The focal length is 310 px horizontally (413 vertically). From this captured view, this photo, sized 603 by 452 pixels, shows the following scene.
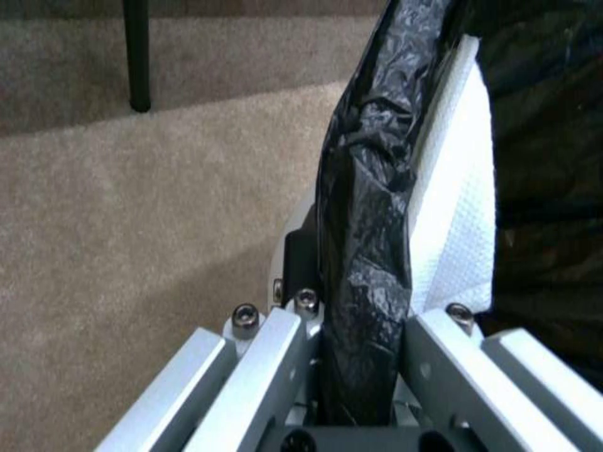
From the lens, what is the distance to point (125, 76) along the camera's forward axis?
441mm

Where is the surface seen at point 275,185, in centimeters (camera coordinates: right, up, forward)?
(-4.0, 4.9, 50.6)

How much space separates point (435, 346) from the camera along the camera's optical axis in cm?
7.8

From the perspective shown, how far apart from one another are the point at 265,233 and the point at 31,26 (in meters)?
0.376

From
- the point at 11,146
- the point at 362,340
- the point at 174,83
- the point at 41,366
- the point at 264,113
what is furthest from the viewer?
the point at 264,113

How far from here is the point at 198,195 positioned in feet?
1.458

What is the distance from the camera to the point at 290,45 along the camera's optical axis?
60.2cm

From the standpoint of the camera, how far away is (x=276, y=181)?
20.05 inches

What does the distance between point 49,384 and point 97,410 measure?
0.172 feet

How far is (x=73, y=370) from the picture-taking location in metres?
0.333

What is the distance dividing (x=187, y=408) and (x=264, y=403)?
0.017m

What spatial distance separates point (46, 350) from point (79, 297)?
0.163ft

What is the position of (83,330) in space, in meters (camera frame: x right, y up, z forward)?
(-0.247, -0.091, 0.346)

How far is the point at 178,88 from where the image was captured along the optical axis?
1.551 feet

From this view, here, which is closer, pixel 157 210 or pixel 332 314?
pixel 332 314

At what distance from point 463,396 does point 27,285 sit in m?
0.431

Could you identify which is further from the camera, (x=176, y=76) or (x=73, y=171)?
(x=176, y=76)

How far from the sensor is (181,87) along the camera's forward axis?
47.6 centimetres

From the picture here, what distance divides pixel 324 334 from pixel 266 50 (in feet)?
1.809

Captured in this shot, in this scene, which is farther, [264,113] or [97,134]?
[264,113]

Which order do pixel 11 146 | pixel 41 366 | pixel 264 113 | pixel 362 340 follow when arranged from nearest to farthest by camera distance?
pixel 362 340
pixel 41 366
pixel 11 146
pixel 264 113

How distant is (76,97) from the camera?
1.328ft

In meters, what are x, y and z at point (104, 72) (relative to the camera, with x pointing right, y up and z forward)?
(-0.277, 0.163, 0.429)
